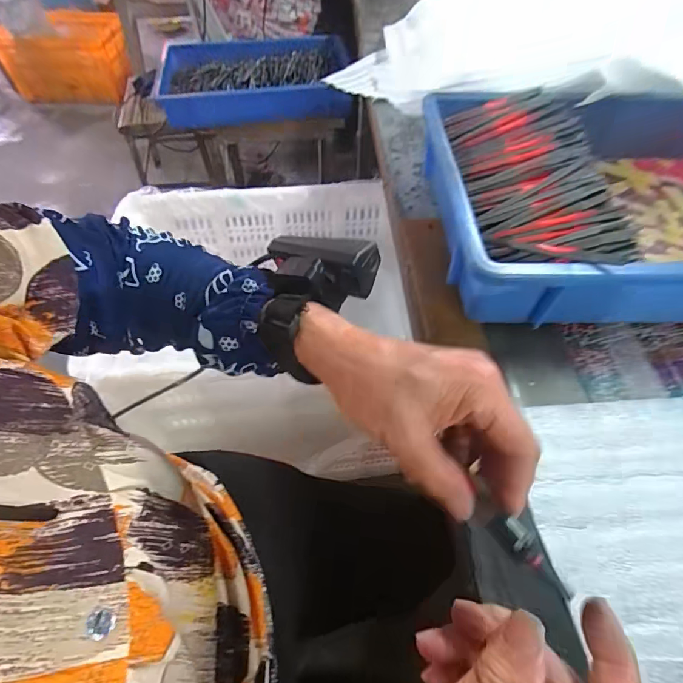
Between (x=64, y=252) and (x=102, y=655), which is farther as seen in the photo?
(x=64, y=252)

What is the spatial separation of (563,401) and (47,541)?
0.33 meters

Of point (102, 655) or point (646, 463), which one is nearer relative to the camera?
point (102, 655)

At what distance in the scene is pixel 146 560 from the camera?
0.725ft

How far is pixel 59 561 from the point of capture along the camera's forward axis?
182mm

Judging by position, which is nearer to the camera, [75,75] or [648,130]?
[648,130]

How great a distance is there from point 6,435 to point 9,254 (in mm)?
98

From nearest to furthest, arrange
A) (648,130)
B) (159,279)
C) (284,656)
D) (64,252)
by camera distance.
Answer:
(64,252)
(159,279)
(284,656)
(648,130)

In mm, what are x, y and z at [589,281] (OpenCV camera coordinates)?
(177, -43, 290)

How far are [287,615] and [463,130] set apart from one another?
52.1 cm

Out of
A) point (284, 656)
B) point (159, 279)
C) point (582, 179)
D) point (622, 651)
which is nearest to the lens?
point (622, 651)

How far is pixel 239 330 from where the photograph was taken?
25.2 centimetres

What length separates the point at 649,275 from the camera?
0.29 meters

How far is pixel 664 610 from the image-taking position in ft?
0.78

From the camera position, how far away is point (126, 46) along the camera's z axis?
1876mm

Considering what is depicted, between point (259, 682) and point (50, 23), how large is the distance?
2598 millimetres

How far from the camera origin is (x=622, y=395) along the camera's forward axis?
322 mm

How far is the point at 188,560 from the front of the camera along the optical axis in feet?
0.86

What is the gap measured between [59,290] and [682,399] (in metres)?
0.45

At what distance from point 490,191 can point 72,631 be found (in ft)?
1.33

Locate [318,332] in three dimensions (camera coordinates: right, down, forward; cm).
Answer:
(-1.3, -0.5, 22.0)

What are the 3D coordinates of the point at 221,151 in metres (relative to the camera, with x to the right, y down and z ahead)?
(-0.430, -0.683, 1.462)

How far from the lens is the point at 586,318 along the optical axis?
33.9cm
